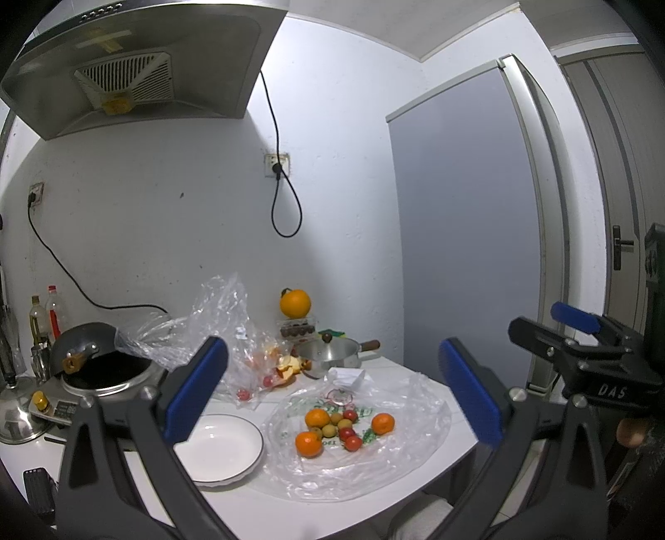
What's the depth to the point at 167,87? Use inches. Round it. 21 inches
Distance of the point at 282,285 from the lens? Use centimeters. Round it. 86 centimeters
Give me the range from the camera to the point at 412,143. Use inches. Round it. 28 inches
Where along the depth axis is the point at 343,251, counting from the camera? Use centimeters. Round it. 97 centimeters
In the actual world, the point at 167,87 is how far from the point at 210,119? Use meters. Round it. 0.22 meters
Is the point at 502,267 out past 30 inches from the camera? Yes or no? No
